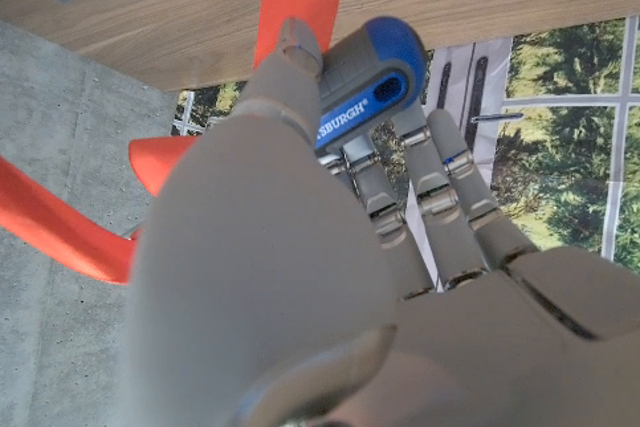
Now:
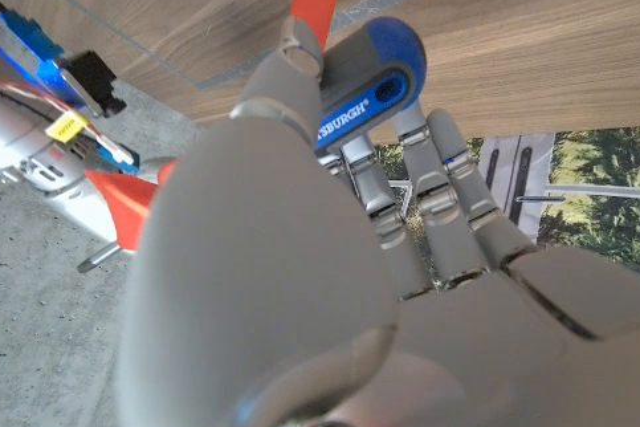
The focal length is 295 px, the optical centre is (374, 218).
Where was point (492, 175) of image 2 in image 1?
[444, 94]
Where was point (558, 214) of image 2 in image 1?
[516, 132]
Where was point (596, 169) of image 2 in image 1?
[557, 76]
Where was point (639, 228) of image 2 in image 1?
[600, 140]
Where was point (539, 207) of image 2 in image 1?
[496, 127]
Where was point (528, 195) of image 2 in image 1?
[483, 114]
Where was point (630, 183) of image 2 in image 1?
[592, 90]
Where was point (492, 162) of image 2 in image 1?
[444, 78]
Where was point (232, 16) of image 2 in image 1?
out of view
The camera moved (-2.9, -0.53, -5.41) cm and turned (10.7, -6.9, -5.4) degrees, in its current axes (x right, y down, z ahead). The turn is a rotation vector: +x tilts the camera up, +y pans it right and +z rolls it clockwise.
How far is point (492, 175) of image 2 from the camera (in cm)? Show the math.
Same point in image 1: (444, 94)
Lens distortion: small, but non-square pixels can throw off triangulation
Depth by eye ~ 45.7 cm
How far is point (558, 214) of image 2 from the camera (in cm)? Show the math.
Same point in image 1: (516, 132)
Lens distortion: small, but non-square pixels can throw off triangulation
Depth by eye ~ 38.7 cm
